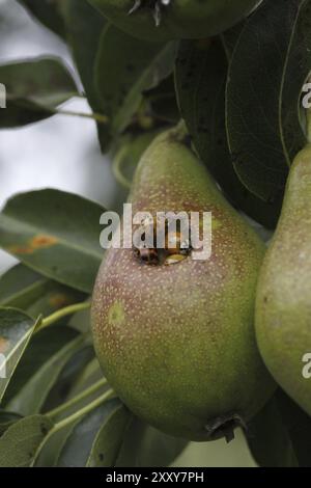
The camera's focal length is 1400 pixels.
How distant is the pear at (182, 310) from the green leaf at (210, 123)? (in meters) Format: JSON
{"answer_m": 0.089}

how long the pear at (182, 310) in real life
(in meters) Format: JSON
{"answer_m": 0.093}

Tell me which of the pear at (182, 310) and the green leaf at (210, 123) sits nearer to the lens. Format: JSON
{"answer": "pear"}

